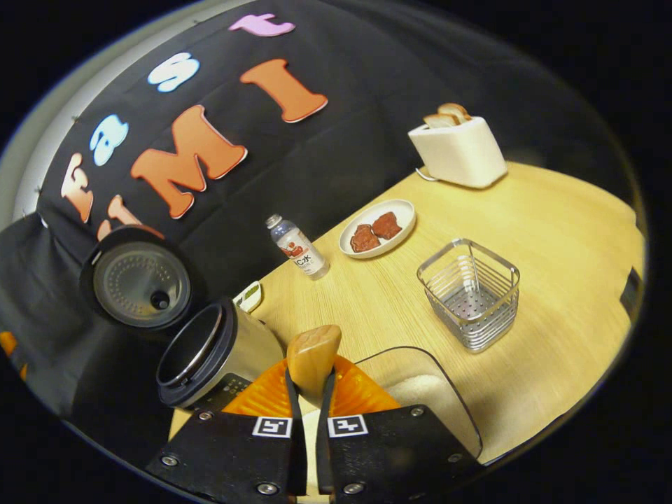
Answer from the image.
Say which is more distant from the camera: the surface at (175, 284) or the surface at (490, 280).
The surface at (175, 284).
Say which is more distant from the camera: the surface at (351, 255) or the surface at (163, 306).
The surface at (351, 255).
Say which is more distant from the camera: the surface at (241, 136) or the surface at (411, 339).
The surface at (241, 136).
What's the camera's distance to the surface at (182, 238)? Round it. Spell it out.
Sixty-eight centimetres.
